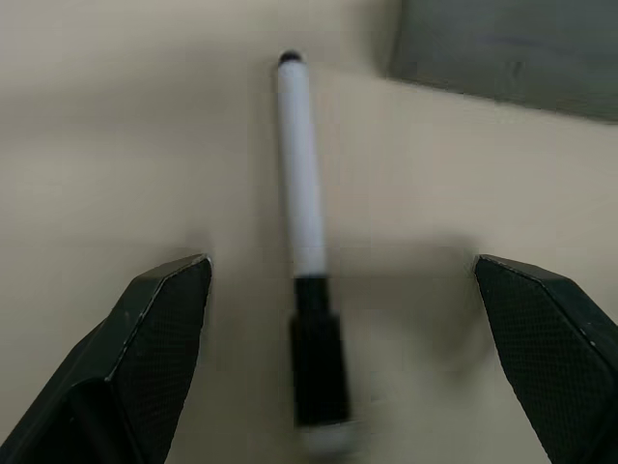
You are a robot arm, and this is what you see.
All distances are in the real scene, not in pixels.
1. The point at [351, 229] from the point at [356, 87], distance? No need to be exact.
49 millimeters
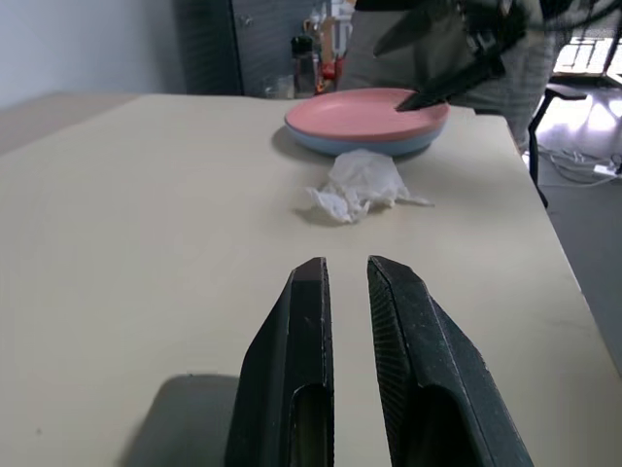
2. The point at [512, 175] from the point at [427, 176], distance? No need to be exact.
84 millimeters
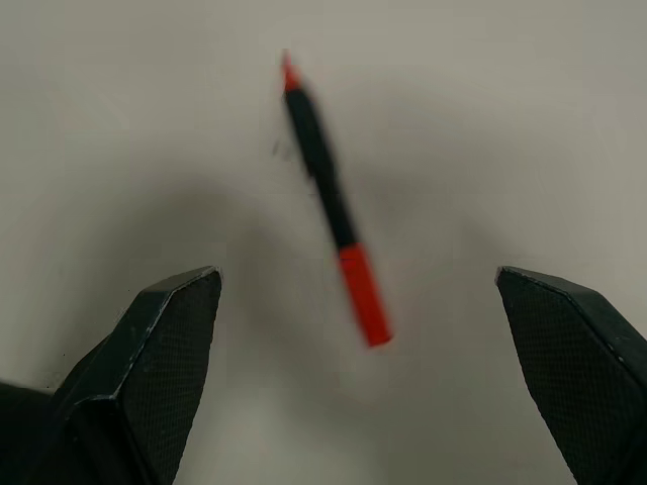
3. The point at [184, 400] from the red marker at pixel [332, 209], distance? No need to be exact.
84 millimeters
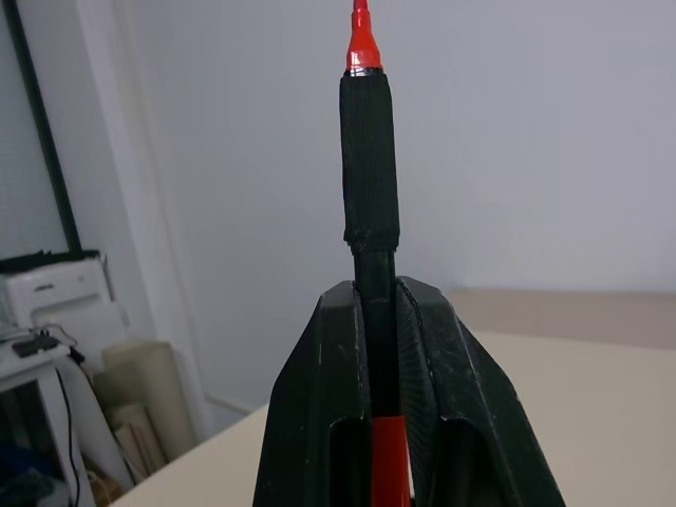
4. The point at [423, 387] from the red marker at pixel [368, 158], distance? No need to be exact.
53 millimeters
